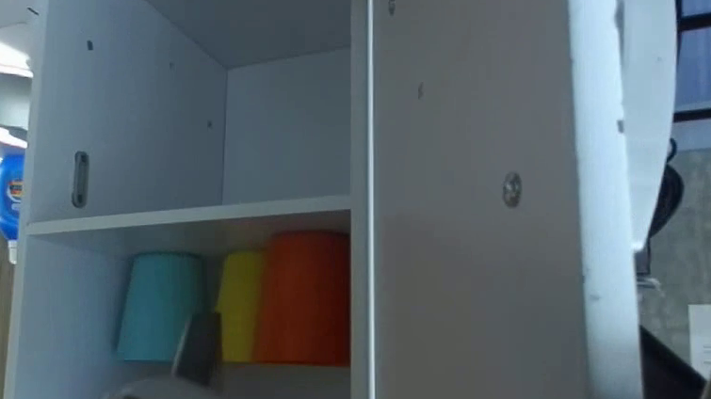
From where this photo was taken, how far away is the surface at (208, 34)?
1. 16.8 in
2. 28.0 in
2. 28.0 in
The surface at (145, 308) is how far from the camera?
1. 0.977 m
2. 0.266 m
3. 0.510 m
3. 0.510 m
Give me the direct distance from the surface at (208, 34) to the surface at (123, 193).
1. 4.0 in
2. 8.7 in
2. 8.7 in
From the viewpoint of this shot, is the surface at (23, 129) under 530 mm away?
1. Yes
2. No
2. No
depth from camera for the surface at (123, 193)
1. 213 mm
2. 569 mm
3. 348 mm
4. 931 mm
2. 569 mm
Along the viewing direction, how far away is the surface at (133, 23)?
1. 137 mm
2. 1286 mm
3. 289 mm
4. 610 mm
4. 610 mm
